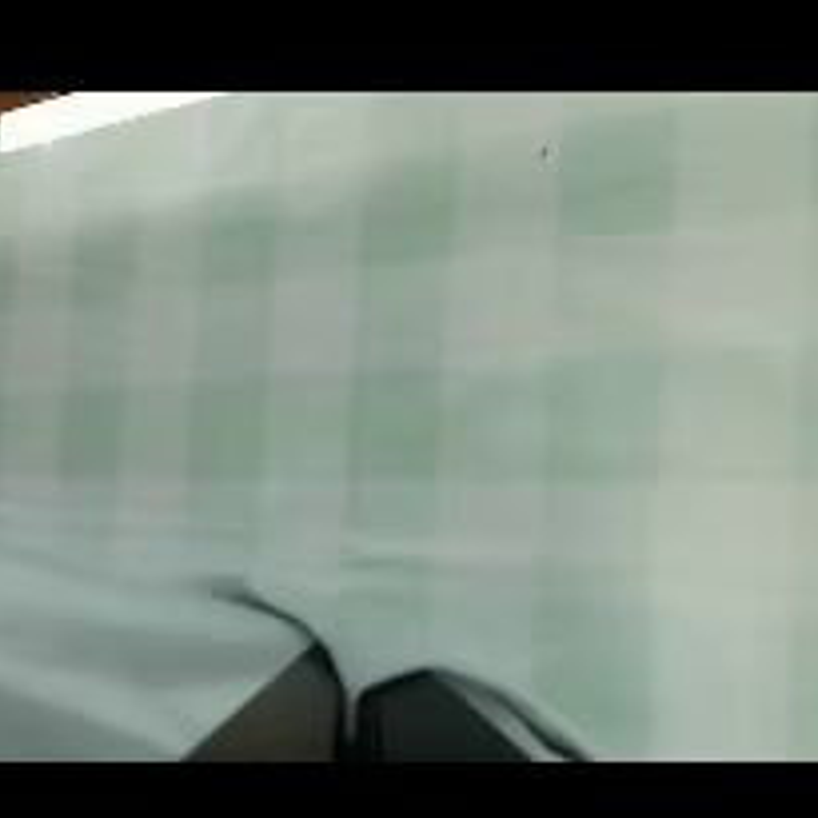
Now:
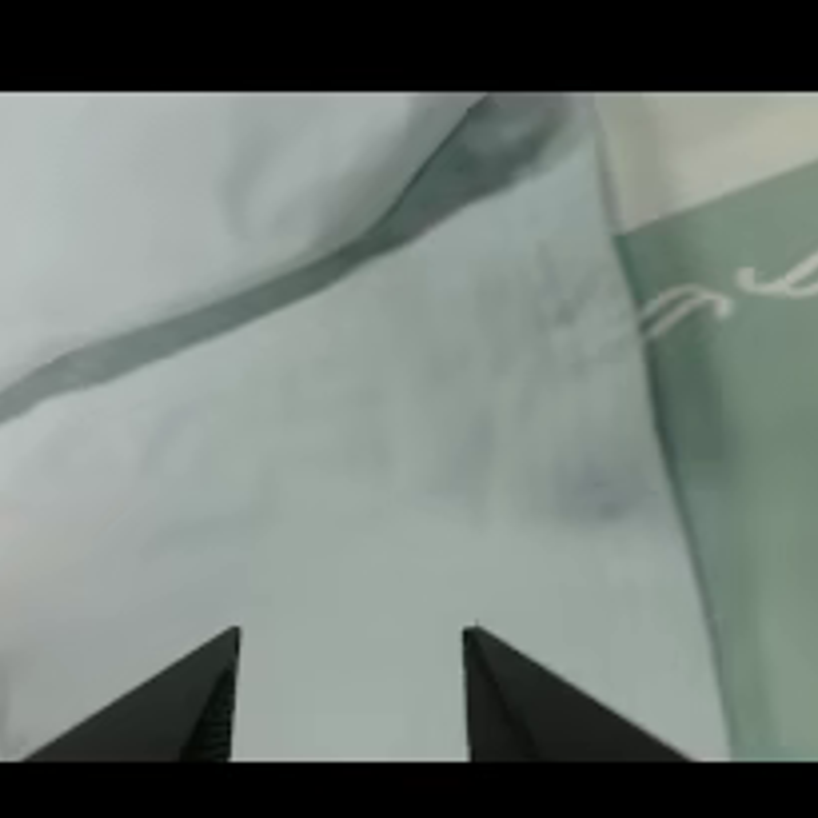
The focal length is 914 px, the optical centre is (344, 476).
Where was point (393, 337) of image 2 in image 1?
out of view
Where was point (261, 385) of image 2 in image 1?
out of view
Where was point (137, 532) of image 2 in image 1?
out of view
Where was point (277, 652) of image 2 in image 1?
out of view
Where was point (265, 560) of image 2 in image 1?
out of view
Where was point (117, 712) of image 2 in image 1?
on the gripper
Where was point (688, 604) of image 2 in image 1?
out of view
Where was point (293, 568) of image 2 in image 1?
out of view
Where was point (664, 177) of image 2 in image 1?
out of view
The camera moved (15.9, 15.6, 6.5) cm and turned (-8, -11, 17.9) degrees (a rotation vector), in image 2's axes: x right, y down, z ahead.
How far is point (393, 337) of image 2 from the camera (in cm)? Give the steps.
In image 1: out of view, so can't triangulate
Depth by eye ≈ 24.8 cm
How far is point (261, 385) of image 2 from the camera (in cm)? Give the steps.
In image 1: out of view, so can't triangulate
Depth by eye ≈ 28.5 cm
